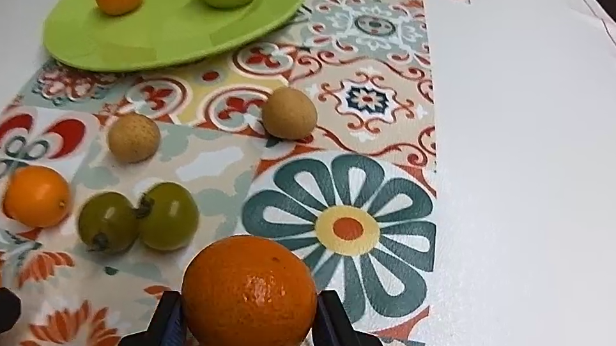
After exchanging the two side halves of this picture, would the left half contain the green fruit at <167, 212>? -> no
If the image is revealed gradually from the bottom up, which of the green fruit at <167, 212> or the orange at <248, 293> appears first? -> the orange
